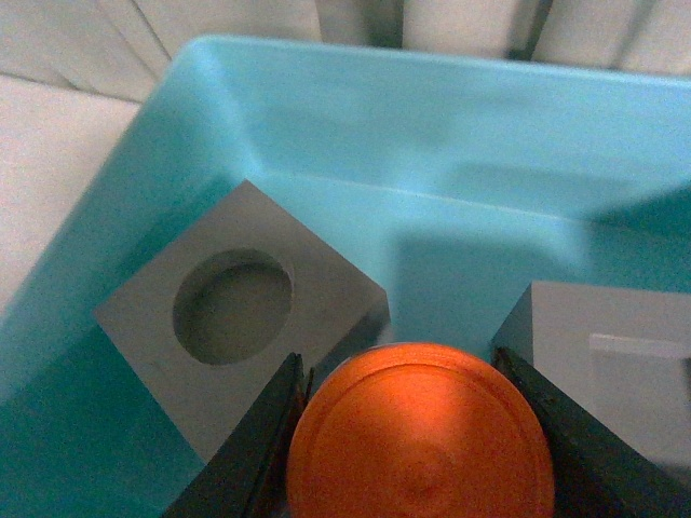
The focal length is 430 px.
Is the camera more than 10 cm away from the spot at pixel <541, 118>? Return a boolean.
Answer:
True
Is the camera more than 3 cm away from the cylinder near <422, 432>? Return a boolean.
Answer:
True
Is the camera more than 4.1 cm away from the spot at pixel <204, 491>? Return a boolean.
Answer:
True
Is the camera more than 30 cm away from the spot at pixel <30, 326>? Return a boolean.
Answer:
False
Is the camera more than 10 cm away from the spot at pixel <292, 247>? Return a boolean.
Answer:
True
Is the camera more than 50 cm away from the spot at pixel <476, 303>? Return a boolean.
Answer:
False
